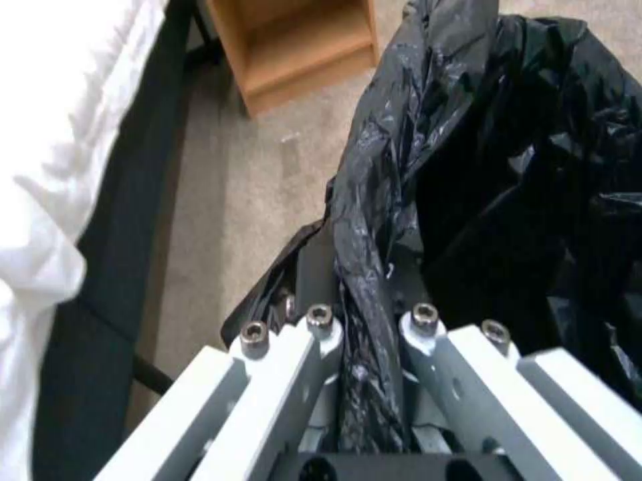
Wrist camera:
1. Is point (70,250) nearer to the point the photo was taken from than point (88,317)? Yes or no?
Yes.
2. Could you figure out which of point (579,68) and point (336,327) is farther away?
Point (579,68).
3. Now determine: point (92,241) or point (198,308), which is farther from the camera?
Point (198,308).
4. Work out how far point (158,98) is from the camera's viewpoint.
64.4 cm.
